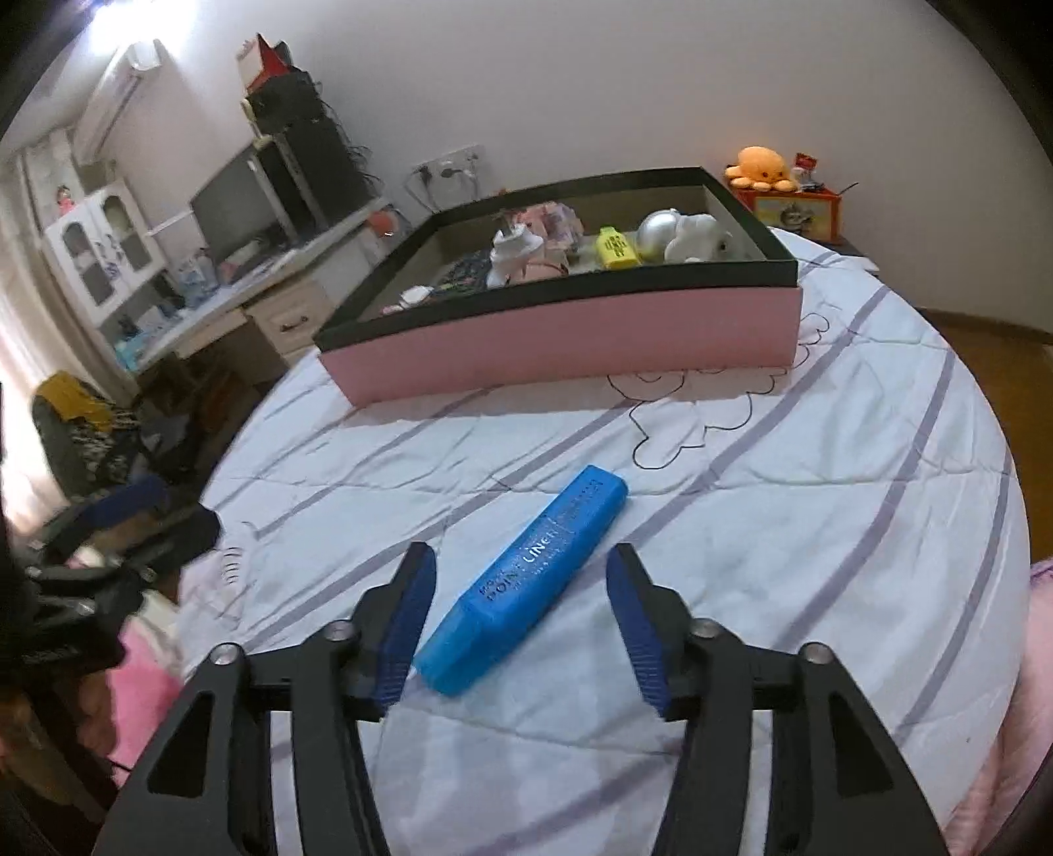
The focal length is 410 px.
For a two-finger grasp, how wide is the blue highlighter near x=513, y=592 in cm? 2.5
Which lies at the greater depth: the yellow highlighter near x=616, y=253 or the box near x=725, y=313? yellow highlighter
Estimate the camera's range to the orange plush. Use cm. 73.0
